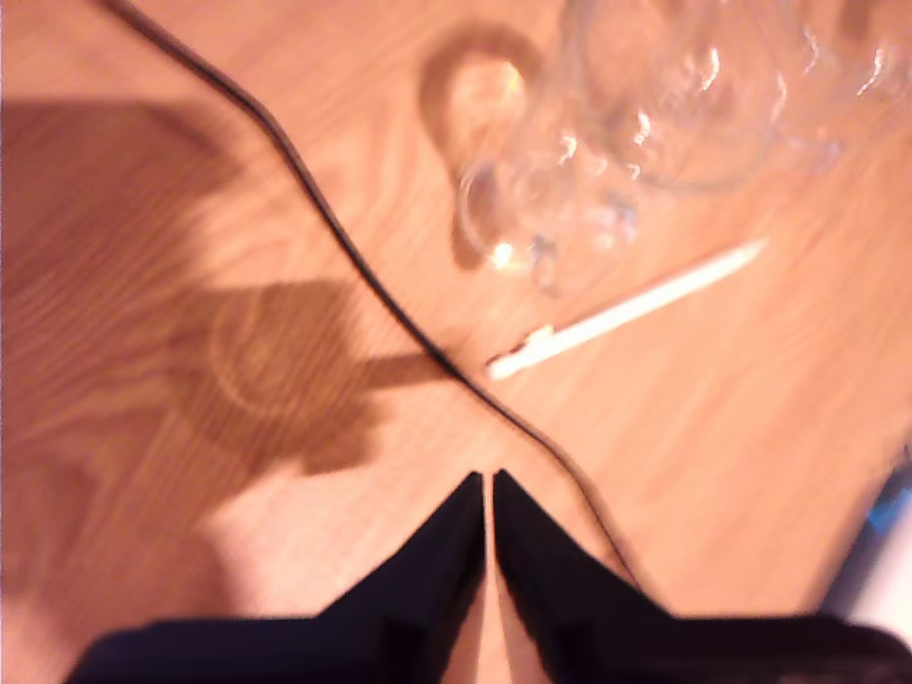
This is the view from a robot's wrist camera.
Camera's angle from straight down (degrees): 16
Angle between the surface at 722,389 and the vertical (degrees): 90
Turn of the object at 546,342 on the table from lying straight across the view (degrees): 23
